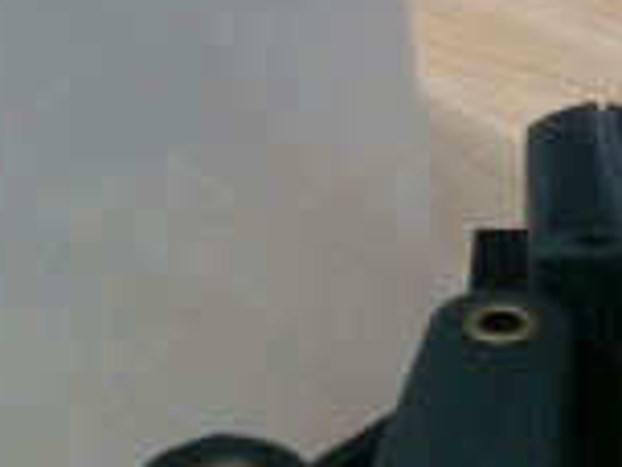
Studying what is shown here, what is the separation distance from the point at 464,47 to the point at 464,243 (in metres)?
0.117

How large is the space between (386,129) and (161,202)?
0.046 m

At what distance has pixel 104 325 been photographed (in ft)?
0.447

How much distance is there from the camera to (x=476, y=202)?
331 mm

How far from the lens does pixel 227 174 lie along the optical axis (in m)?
0.138

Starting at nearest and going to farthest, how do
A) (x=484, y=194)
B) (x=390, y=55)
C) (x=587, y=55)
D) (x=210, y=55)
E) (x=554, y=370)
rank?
(x=554, y=370), (x=210, y=55), (x=390, y=55), (x=484, y=194), (x=587, y=55)

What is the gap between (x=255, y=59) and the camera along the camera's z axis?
0.429 feet

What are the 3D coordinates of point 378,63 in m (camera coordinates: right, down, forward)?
(0.011, -0.029, 0.150)

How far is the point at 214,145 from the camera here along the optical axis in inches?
5.27

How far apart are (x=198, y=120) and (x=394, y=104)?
4.3cm

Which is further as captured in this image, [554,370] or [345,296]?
[345,296]

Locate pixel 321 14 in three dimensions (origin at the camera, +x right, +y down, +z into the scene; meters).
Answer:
(0.002, -0.033, 0.135)

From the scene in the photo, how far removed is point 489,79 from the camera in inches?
14.80

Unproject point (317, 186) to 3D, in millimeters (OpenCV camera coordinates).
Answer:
(1, -8, 155)

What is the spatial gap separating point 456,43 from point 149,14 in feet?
0.987

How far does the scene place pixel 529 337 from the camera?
0.071m

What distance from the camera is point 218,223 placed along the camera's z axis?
14.2 cm

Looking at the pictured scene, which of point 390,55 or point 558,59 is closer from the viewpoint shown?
point 390,55

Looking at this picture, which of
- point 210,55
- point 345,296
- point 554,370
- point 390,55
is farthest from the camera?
point 345,296

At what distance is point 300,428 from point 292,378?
0.015 metres

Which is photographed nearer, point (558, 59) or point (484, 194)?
point (484, 194)

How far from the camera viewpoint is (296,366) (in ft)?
0.580

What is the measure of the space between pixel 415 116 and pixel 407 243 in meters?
0.031
